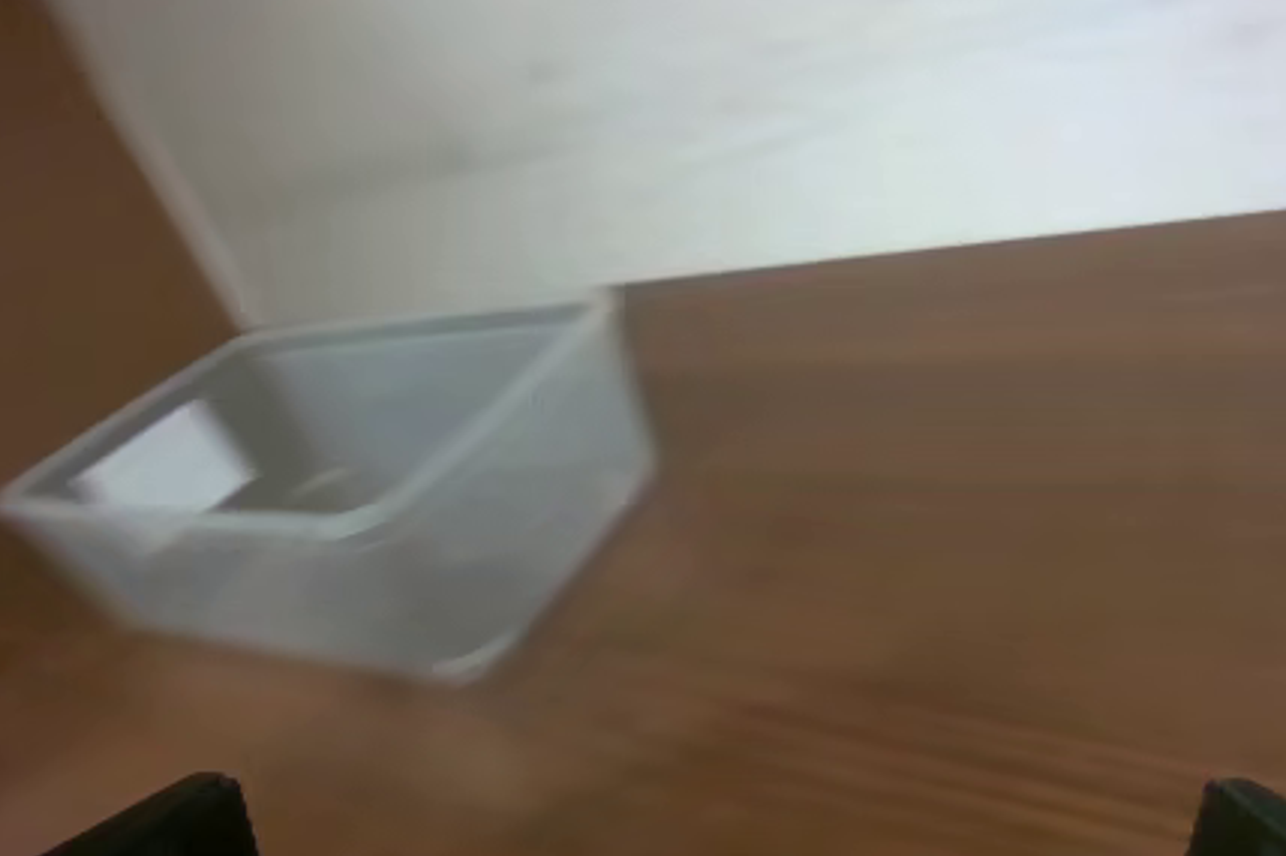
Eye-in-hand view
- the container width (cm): 32.6
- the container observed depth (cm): 35.5
